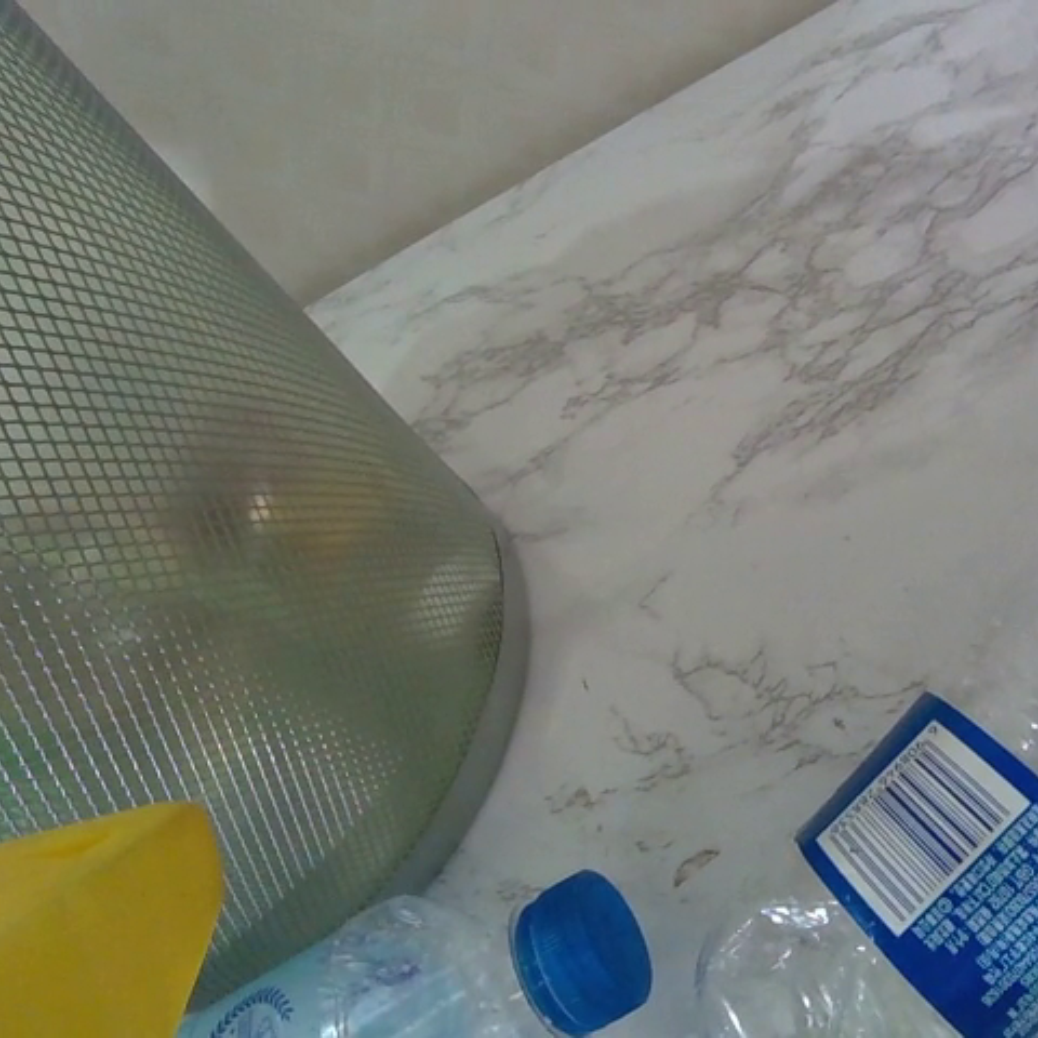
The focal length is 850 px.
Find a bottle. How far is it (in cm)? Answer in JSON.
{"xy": [407, 972], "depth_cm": 19.6}
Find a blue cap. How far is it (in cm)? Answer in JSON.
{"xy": [580, 952], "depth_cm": 18.4}
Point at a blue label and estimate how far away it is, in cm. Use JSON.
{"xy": [930, 844], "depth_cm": 15.1}
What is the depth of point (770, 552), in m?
0.269
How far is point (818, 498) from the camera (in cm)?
27.2
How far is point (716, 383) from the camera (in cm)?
32.1
